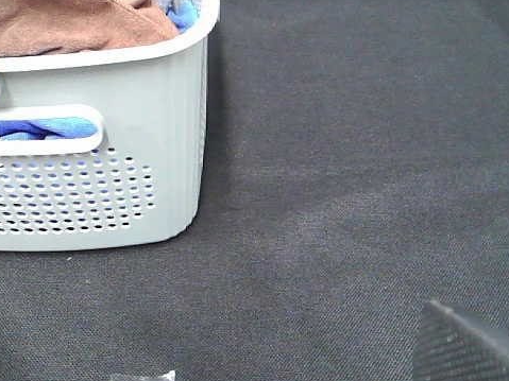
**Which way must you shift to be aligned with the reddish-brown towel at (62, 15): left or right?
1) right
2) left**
2

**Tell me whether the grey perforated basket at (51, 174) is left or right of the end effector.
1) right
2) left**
2

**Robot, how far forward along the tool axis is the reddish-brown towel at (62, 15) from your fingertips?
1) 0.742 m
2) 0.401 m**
2

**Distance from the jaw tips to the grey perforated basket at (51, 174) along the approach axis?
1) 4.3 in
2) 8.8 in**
2

